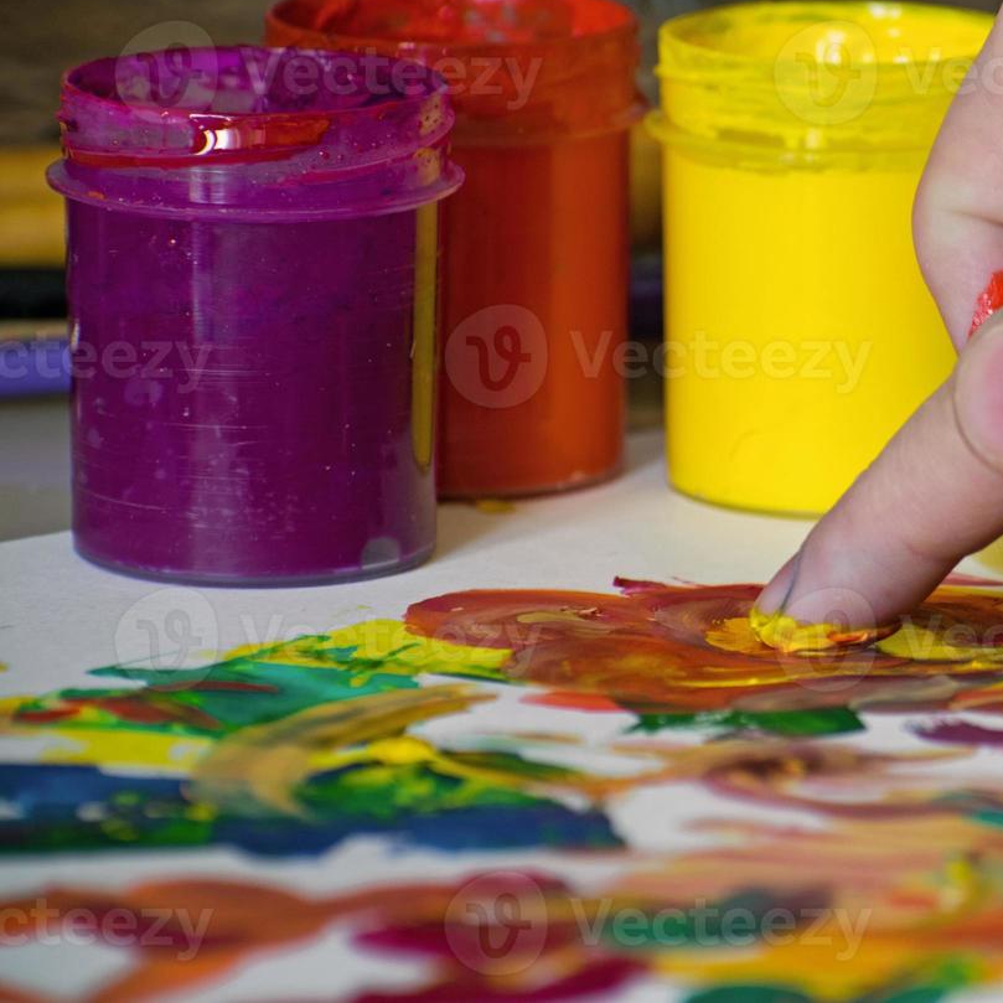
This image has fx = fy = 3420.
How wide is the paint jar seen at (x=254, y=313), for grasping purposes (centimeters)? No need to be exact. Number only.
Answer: 3
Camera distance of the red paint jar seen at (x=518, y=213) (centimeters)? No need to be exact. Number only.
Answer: 34
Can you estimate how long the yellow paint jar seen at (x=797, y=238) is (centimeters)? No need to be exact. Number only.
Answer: 5
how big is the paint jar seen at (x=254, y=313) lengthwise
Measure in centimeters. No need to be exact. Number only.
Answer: 5
